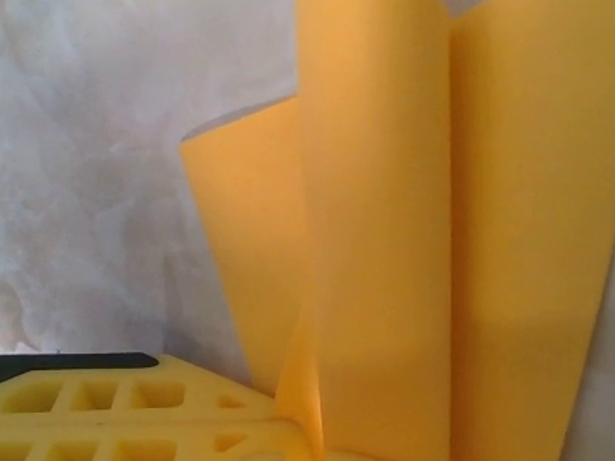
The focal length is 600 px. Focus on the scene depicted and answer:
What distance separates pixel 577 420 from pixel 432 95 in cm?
4.6

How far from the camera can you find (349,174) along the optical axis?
2.96 inches

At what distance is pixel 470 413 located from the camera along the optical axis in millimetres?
84

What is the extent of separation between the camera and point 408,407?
81 mm

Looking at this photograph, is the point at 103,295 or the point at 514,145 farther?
the point at 103,295

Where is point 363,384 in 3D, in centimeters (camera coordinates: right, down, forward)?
(0.8, 2.1, 8.1)

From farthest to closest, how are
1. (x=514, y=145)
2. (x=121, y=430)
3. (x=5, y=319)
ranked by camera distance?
(x=5, y=319), (x=121, y=430), (x=514, y=145)

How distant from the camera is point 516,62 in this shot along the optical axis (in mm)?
69

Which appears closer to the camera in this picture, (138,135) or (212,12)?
(212,12)

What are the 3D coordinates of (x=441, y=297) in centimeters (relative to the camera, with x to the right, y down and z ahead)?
(1.8, 0.9, 7.8)

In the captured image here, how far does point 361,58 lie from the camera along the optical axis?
71 millimetres

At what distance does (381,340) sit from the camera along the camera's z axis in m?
0.079

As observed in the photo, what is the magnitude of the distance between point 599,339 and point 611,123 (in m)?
0.027

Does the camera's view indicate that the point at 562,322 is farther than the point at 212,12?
No

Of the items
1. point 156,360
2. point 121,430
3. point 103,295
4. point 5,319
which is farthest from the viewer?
point 5,319

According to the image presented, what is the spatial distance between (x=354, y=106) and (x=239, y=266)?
0.050 metres

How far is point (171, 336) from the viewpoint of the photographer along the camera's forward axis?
0.453 ft

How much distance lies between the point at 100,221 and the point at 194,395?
5.6cm

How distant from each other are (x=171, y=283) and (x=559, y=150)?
0.090 metres

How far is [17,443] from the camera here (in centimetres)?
9.8

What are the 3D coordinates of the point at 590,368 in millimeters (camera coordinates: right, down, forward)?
(36, 17, 75)

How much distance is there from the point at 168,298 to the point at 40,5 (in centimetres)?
7.5

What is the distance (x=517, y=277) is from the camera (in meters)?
0.075
